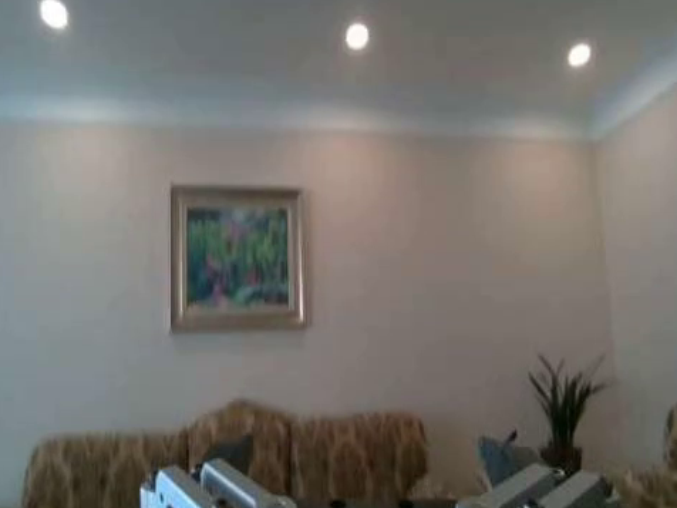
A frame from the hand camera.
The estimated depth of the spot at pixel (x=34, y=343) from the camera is 2.52 m.
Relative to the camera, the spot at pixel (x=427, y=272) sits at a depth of 3.07 m.
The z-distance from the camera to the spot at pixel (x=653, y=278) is 2.97 m.
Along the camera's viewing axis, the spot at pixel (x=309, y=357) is 2.82 m out.
